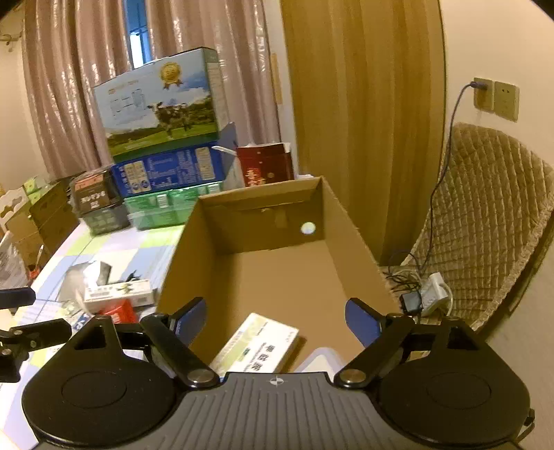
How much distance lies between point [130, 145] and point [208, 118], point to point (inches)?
7.7 inches.
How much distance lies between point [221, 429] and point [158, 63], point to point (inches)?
21.9 inches.
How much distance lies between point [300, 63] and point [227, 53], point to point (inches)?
35.2 inches.
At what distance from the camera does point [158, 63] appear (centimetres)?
38.3 centimetres.
